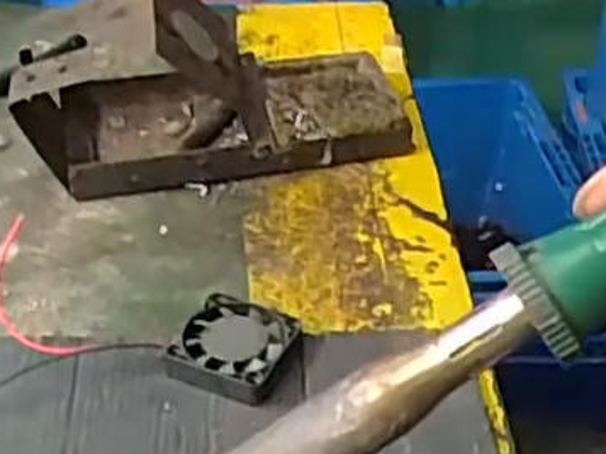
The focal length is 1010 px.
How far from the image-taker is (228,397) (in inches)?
14.32

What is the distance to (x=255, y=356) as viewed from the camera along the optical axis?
1.211 ft

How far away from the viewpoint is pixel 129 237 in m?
0.441

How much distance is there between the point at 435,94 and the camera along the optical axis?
1282 millimetres

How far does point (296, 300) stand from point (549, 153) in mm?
867

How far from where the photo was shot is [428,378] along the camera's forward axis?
24.4 cm

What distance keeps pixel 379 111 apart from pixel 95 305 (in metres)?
0.162

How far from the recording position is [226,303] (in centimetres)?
39.2

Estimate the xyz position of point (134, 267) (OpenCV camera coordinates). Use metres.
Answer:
(-0.070, 0.017, 0.426)

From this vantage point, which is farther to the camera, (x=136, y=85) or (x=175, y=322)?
(x=136, y=85)

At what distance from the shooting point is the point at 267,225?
1.470 feet

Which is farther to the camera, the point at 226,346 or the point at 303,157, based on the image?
the point at 303,157

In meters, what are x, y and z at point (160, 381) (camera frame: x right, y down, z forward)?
(-0.052, 0.057, 0.372)

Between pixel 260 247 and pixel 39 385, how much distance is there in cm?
11.5

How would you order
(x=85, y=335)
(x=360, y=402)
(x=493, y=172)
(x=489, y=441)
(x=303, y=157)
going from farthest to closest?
(x=493, y=172)
(x=303, y=157)
(x=85, y=335)
(x=489, y=441)
(x=360, y=402)

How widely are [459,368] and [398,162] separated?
0.796ft

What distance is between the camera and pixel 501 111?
4.197 ft

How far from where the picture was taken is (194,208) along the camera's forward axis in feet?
1.506

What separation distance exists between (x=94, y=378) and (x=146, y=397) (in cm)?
2.0

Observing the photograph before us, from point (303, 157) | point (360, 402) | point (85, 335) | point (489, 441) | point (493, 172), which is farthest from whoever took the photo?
point (493, 172)

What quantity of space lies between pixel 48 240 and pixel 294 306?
0.112m

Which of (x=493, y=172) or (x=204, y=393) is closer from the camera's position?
(x=204, y=393)

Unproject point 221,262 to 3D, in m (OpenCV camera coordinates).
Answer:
(-0.034, 0.015, 0.429)
